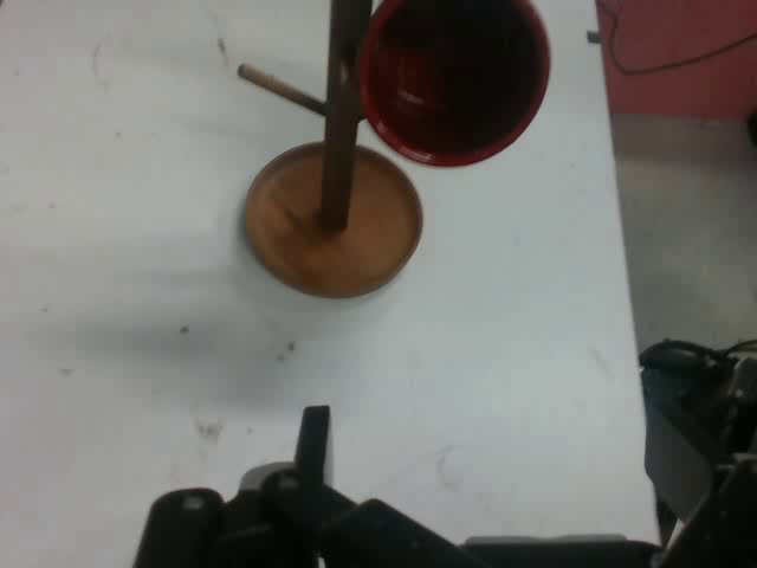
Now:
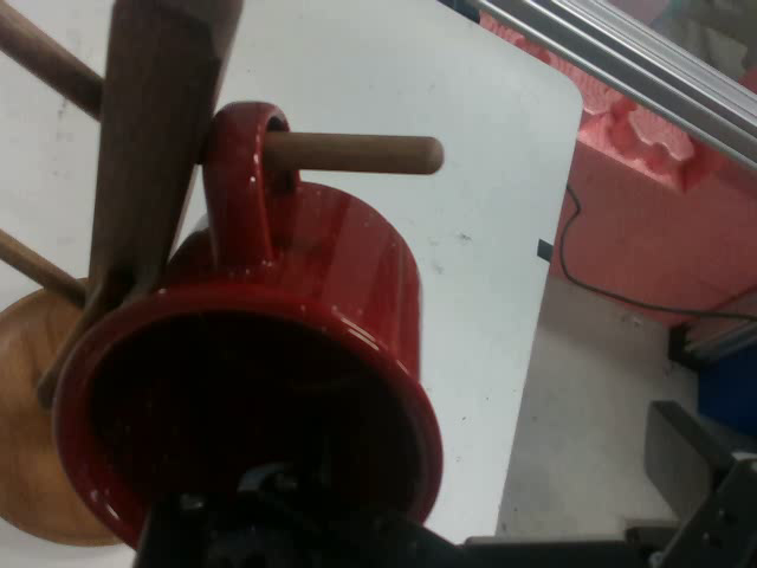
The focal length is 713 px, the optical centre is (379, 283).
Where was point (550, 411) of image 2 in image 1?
[659, 223]
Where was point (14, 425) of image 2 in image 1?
[288, 242]
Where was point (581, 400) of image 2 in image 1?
[684, 206]
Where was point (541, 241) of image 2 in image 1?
[588, 32]
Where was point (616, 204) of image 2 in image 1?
[653, 21]
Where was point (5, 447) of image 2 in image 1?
[289, 254]
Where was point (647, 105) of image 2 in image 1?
out of view
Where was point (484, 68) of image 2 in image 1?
out of view
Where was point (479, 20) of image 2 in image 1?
out of view
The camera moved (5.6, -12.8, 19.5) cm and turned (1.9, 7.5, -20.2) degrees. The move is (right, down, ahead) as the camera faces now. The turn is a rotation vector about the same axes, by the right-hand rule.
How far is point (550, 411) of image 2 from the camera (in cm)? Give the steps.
Match in image 1: (659, 223)
Lens distortion: small
Corrected for the turn = (659, 223) rotated by (-1.9, -7.5, 20.2) degrees = (557, 329)
Disparity in y = 329 − 411 = -82 px
Pixels from centre = 329 − 283 = 46 px
Depth = (focal length × move down − pixels from centre × move ahead) / disparity = (713 × (-12.8) − 46 × 19.5) / (-82) = (-9126.4 − 897) / (-82) = -10023.4 / (-82) = 122.2 cm
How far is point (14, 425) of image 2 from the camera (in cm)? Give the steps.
Match in image 1: (288, 242)
Lens distortion: small
Corrected for the turn = (288, 242) rotated by (-1.9, -7.5, 20.2) degrees = (210, 218)
Disparity in y = 218 − 425 = -207 px
Pixels from centre = 218 − 283 = -65 px
Depth = (focal length × move down − pixels from centre × move ahead) / disparity = (713 × (-12.8) − (-65) × 19.5) / (-207) = (-9126.4 − (-1267.5)) / (-207) = -7858.9 / (-207) = 38.0 cm
